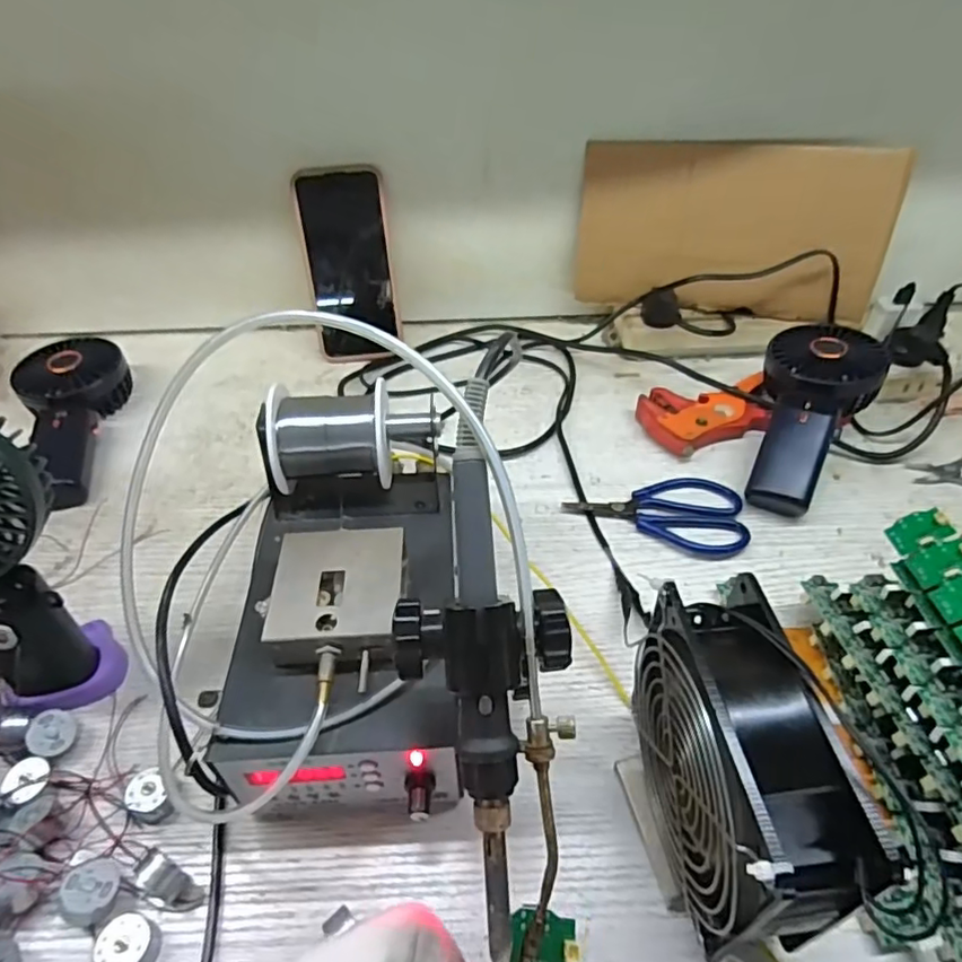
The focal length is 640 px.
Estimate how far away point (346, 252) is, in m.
0.592
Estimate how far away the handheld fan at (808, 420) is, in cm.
50.1
